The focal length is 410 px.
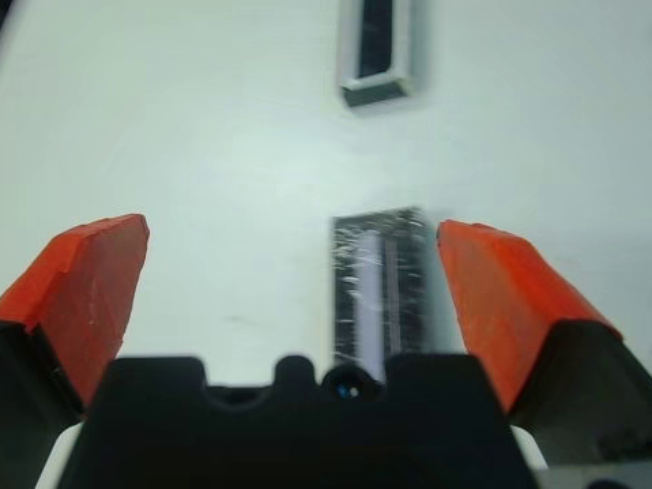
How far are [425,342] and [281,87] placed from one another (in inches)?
9.66

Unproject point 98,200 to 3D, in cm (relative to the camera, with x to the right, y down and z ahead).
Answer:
(-23.1, -4.4, 40.2)

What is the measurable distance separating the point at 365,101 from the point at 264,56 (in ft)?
0.388

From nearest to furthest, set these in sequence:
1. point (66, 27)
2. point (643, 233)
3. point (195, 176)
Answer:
1. point (643, 233)
2. point (195, 176)
3. point (66, 27)

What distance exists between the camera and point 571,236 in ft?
0.829

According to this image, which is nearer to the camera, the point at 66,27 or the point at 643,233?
the point at 643,233

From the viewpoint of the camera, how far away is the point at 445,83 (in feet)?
1.021

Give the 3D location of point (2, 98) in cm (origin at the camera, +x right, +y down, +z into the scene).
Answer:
(-43.6, -19.7, 52.7)

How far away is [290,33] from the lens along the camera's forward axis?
37.5cm

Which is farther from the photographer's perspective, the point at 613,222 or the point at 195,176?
the point at 195,176

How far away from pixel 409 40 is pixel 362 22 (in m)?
0.042

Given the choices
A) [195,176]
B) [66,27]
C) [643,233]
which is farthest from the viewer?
[66,27]

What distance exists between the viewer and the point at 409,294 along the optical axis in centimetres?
24.6

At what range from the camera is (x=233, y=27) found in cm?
40.4

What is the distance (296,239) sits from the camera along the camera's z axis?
12.27 inches

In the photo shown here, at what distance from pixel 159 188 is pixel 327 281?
7.77 inches

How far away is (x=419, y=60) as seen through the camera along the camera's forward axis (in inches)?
12.72

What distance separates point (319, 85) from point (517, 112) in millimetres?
152

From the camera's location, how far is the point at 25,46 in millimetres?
548

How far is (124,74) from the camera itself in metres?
0.446

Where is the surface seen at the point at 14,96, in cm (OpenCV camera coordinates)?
(-41.1, -19.7, 51.8)

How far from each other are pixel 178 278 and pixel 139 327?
0.177 ft
